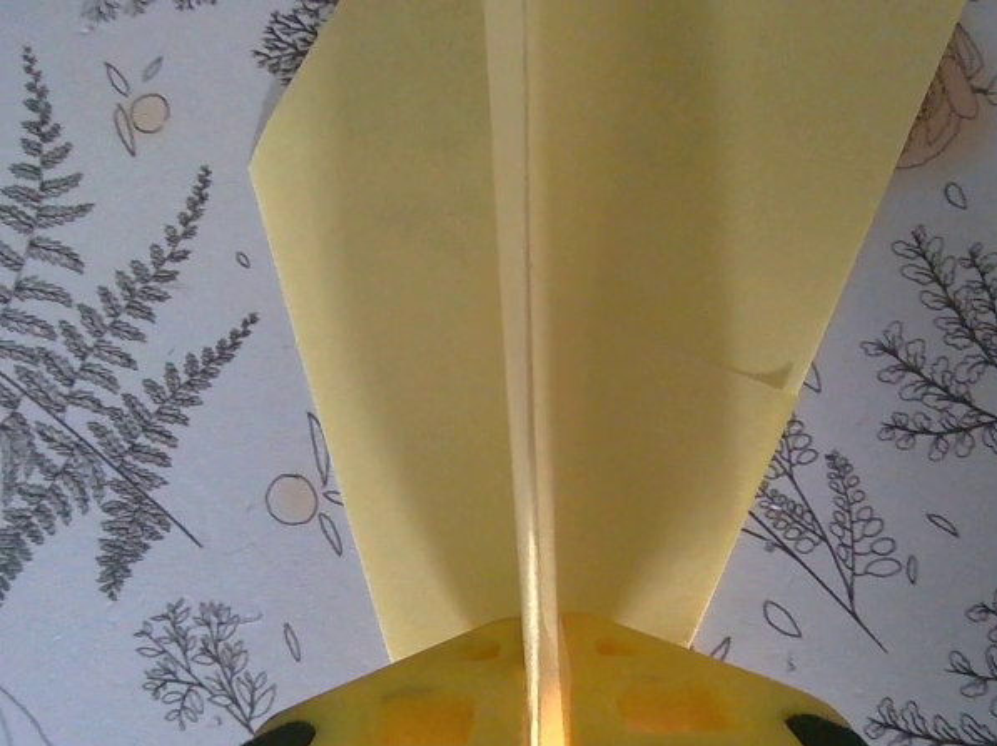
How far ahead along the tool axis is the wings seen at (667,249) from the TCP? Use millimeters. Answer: 30 mm
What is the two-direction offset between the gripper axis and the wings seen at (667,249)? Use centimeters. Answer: Right 1.9 cm, up 5.0 cm
